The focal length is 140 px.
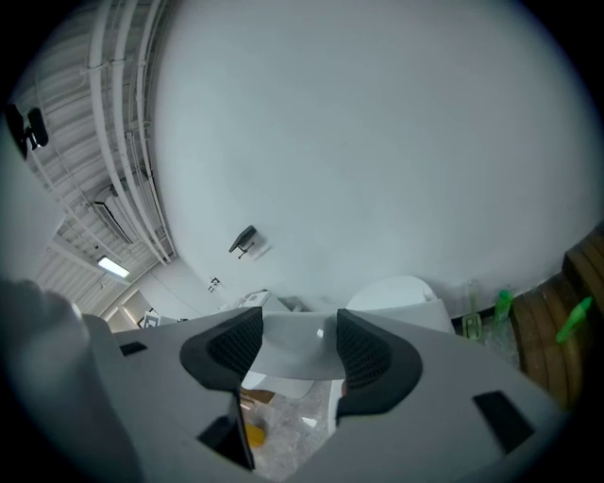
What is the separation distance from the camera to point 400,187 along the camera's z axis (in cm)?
35.0

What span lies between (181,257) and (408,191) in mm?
4536

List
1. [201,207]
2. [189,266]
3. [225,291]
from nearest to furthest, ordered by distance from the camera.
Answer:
[201,207], [225,291], [189,266]

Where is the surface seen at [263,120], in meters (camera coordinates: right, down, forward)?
(-0.135, -0.432, 0.413)

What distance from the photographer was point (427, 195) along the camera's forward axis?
1.049ft

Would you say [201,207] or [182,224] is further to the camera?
[182,224]

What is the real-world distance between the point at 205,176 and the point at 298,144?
68.2 cm

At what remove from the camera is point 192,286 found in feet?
11.401

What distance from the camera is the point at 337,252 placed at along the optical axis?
0.602 meters

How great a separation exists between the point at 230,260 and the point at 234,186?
82.5cm

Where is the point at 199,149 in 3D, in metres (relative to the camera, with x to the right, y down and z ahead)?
(-0.591, -0.530, 0.640)

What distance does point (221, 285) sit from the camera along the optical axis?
2.177m

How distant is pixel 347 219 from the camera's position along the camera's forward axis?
493 mm

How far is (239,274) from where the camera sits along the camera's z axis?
53.93 inches

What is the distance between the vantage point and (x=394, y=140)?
0.947ft

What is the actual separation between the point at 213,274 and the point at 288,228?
197.6 centimetres

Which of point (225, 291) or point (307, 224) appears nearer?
point (307, 224)

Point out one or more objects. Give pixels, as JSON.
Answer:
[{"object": "lid", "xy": [282, 351]}]
